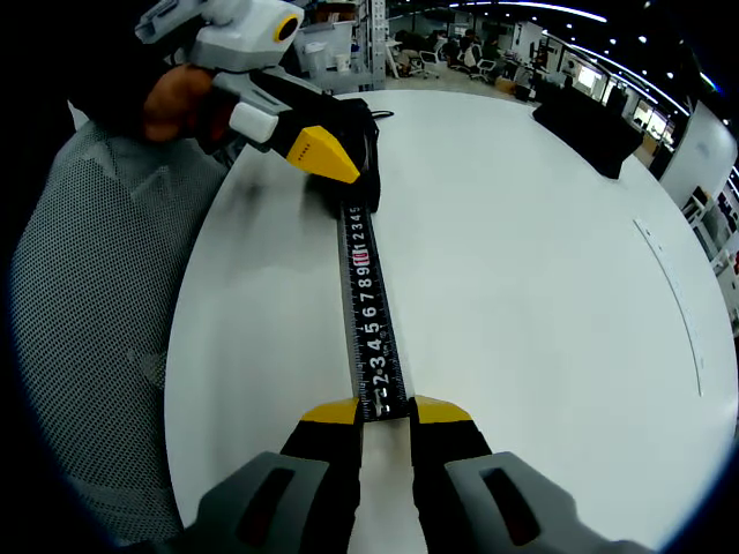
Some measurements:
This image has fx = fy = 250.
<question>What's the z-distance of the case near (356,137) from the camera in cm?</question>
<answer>around 15.1 cm</answer>
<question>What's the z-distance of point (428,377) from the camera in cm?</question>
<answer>around 13.1 cm</answer>
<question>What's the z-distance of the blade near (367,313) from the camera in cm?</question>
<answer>around 14.1 cm</answer>
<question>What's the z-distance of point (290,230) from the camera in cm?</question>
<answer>around 19.4 cm</answer>
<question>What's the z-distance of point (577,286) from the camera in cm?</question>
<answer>around 15.9 cm</answer>
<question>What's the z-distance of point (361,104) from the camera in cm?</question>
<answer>around 14.6 cm</answer>
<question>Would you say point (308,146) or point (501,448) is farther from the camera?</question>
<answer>point (308,146)</answer>
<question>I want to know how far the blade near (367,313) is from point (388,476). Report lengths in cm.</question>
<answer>around 9.5 cm</answer>
